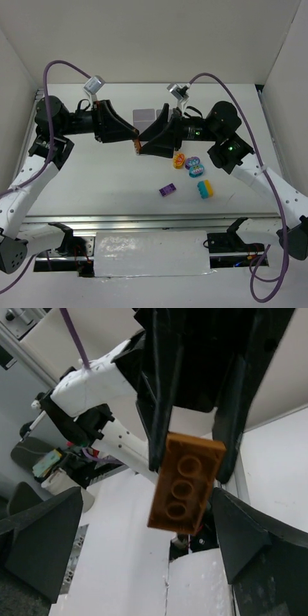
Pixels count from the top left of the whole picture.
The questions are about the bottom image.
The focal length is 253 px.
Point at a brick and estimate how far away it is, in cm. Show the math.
Pixel: (185, 483)
Endpoints: (158, 478), (211, 490)
Size in pixels = √((211 − 158)² + (490 − 478)²) = 54 px
Actual size ≈ 3.1 cm
Distance = focal length × actual size / size in pixels = 253 × 3.1 / 54 = 14.5 cm
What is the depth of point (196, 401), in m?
0.196
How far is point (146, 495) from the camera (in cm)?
82.5
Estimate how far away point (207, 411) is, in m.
0.200
